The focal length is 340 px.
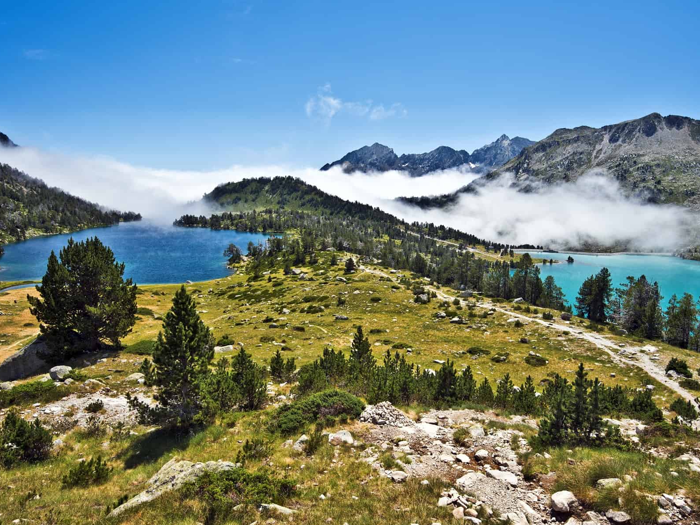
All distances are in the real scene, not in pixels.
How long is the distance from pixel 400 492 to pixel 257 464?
6773 mm

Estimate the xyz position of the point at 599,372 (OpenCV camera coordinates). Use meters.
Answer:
(34.67, 15.45, 44.82)

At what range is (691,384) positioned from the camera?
123 ft

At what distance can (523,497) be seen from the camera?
11.4m

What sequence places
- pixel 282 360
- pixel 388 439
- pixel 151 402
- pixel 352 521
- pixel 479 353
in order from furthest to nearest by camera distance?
pixel 479 353 → pixel 282 360 → pixel 151 402 → pixel 388 439 → pixel 352 521

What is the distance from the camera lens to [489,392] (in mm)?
25904

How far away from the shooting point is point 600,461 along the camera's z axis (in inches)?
485

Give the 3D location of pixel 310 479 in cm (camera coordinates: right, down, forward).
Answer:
(-158, 892, 1373)

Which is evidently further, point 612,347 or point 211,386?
point 612,347

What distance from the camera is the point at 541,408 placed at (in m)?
24.2

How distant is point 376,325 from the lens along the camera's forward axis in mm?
69230

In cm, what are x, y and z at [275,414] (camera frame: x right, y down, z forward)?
(-435, 921, 2030)

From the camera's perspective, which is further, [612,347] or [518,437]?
[612,347]

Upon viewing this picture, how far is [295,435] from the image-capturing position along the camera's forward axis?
704 inches

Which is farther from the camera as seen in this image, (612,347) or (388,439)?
(612,347)

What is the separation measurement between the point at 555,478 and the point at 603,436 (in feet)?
19.7

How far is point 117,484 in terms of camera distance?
14574mm

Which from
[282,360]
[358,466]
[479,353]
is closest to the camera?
[358,466]

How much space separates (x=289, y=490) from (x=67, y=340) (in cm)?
3681

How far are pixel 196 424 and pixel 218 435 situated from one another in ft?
6.26

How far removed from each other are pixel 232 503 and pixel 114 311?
3554cm

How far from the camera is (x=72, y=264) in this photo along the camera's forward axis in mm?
38596

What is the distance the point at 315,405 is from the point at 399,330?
47.4m
